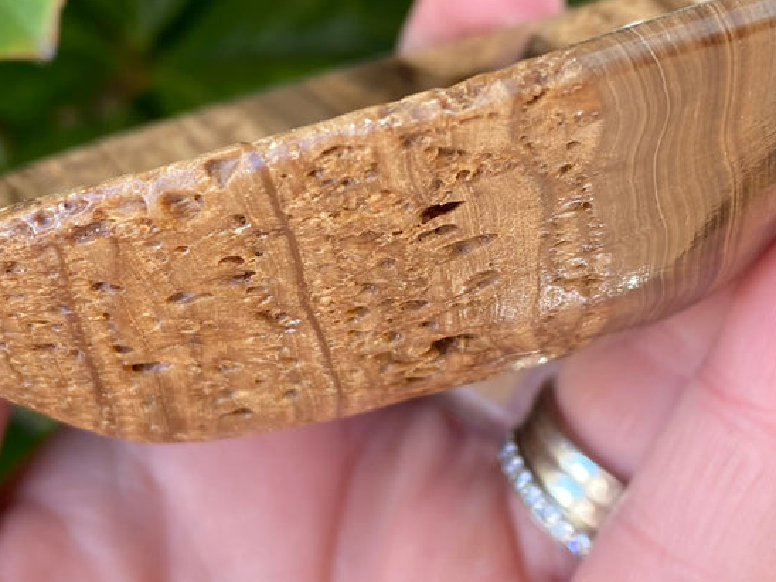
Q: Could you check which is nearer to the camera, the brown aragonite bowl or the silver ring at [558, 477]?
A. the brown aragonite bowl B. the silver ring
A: A. the brown aragonite bowl
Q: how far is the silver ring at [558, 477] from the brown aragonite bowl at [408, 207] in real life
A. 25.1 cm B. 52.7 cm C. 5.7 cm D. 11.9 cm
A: C. 5.7 cm
